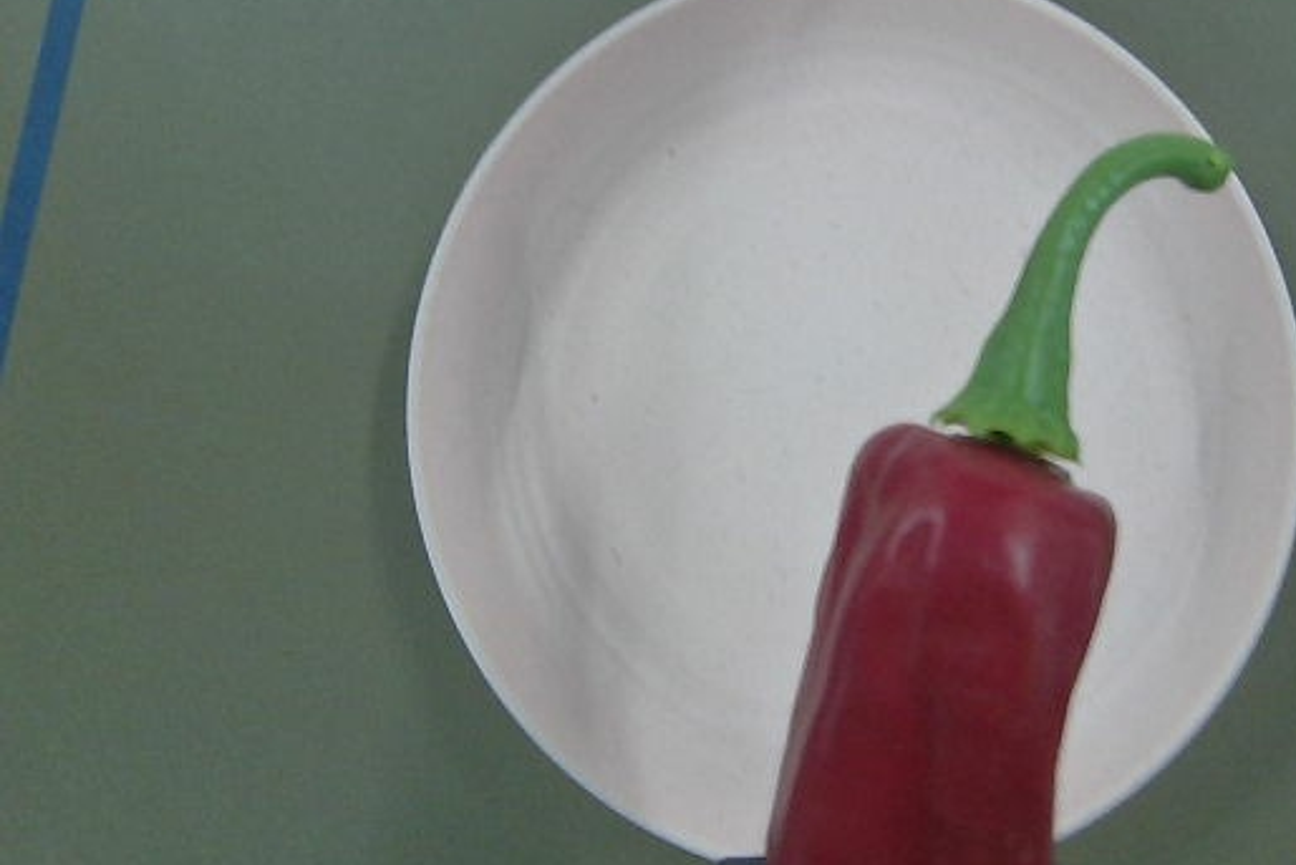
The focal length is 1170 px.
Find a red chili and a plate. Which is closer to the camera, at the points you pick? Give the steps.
Red chili: pixel (966, 576), depth ≈ 11.8 cm
Plate: pixel (737, 245), depth ≈ 29.1 cm
Compare the depths: 11.8 < 29.1
Closer to the camera: red chili
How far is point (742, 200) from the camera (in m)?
0.292
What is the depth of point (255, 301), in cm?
30.9
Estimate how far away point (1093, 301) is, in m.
0.280
